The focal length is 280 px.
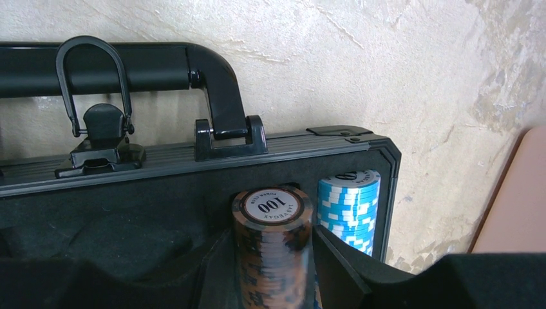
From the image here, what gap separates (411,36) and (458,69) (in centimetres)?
6.1

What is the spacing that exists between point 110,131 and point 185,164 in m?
0.04

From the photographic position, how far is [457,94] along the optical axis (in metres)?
0.24

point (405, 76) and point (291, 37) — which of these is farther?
point (405, 76)

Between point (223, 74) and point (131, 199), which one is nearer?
point (131, 199)

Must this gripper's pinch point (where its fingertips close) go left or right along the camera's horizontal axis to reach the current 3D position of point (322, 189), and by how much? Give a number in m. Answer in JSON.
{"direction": "right", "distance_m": 0.028}

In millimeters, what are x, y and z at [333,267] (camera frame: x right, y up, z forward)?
(18, -35, 89)

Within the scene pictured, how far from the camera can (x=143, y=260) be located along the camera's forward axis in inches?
6.41

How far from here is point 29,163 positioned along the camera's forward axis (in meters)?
0.14

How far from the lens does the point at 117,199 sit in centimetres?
12.7

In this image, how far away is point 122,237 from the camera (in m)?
0.15

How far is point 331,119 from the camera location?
211 millimetres

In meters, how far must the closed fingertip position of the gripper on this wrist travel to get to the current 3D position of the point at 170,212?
0.06

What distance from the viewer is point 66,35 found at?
14.4cm

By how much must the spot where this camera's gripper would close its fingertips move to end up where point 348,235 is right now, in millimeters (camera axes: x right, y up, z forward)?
(43, -9, 15)

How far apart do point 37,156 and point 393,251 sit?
29.9cm

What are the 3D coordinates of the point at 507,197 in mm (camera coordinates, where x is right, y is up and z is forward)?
(240, -42, 288)

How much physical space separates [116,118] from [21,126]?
0.06 m

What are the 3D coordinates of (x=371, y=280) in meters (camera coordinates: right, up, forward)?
(0.021, -0.028, 0.063)

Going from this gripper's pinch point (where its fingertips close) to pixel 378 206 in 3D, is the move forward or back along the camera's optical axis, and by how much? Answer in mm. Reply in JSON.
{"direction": "forward", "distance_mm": 35}

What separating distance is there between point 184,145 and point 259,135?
49 millimetres

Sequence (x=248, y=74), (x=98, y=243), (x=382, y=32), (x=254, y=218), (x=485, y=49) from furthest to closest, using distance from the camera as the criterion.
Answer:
(x=485, y=49)
(x=382, y=32)
(x=248, y=74)
(x=98, y=243)
(x=254, y=218)

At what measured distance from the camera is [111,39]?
15.1cm

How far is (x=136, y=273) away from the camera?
163mm

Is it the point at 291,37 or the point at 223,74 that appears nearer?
the point at 223,74

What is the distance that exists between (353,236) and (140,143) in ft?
0.46

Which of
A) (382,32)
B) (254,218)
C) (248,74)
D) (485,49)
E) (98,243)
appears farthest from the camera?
(485,49)
